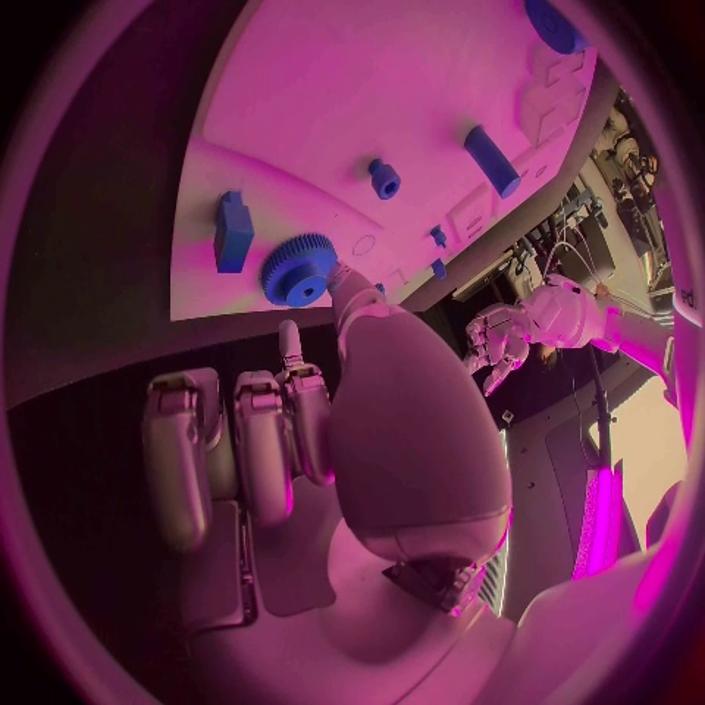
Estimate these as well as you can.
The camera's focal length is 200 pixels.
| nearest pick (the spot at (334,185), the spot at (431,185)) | spot at (334,185) |
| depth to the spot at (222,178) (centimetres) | 7.0 |
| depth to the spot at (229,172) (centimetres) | 6.9 |
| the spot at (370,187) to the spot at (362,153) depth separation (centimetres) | 2.6 |
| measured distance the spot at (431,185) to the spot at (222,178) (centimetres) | 15.1 |
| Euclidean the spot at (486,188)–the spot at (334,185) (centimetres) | 18.4 |
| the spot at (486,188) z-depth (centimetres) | 15.9 |
